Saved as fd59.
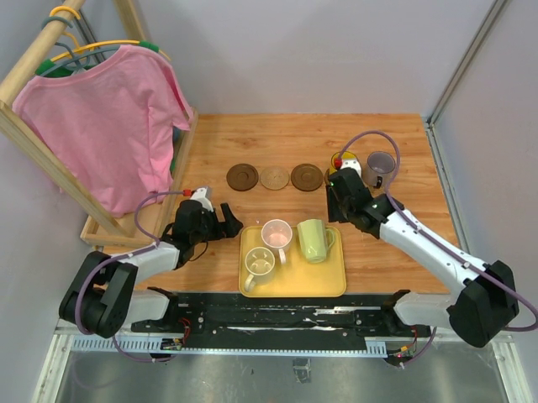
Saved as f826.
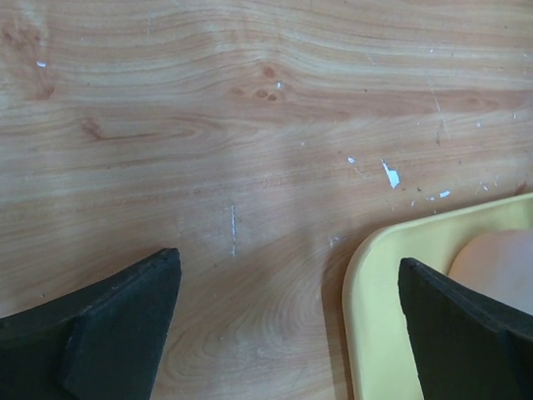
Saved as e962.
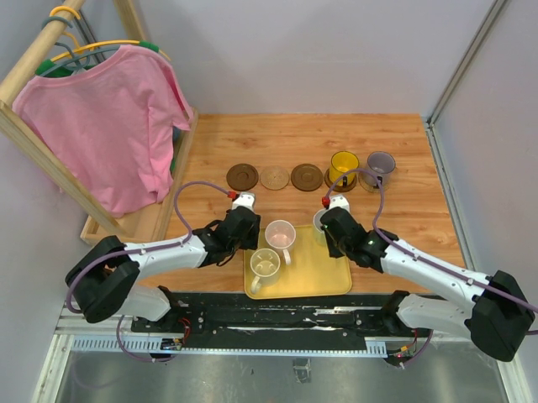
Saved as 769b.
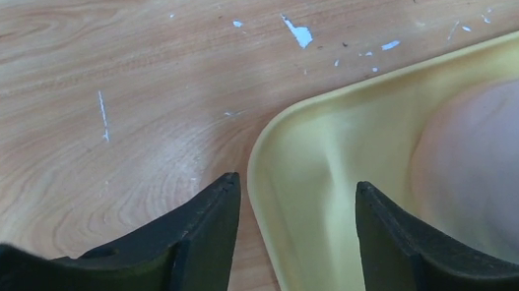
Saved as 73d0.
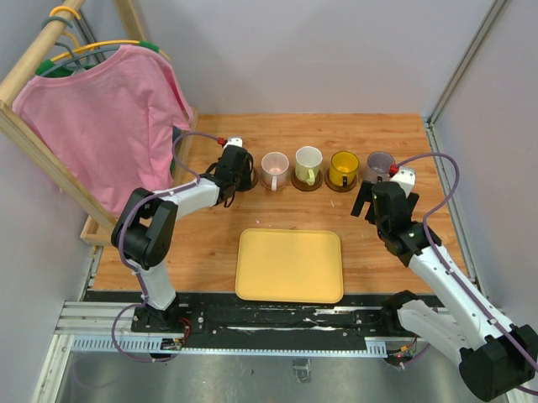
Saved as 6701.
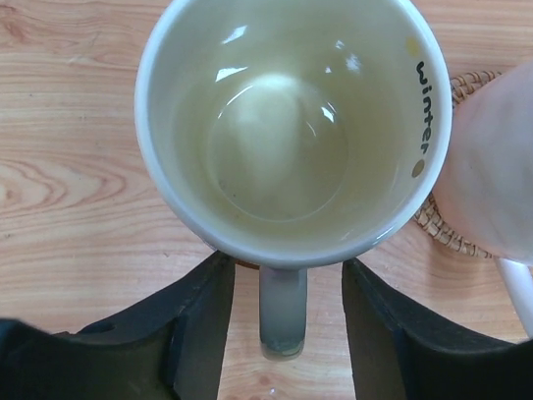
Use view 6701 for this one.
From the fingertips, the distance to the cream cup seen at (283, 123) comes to 6 cm.
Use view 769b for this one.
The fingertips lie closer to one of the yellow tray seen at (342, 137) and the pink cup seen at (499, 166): the yellow tray.
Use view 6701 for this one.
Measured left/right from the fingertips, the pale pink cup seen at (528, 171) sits 7 cm to the right.
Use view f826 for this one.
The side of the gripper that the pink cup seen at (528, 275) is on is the right.
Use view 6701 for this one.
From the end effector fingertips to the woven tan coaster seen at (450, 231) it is 10 cm.
